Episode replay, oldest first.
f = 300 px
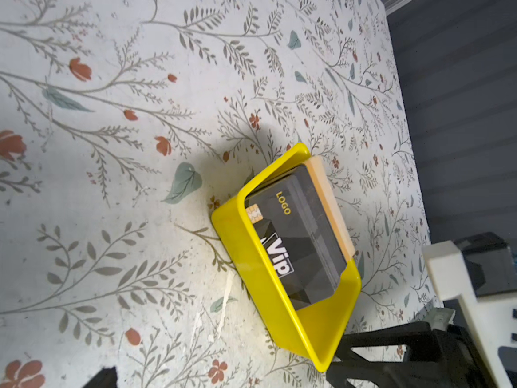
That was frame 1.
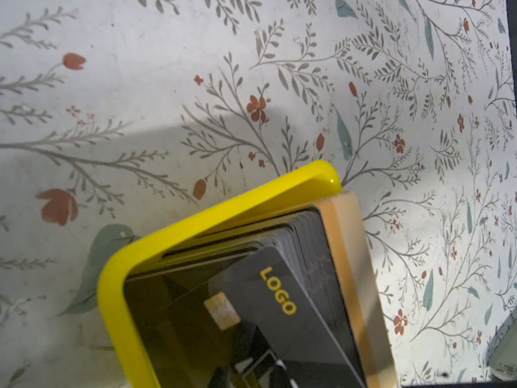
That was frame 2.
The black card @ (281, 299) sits 1.2 inches from the gripper's fingertips.
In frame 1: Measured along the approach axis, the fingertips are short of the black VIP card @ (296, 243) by 4.5 inches.
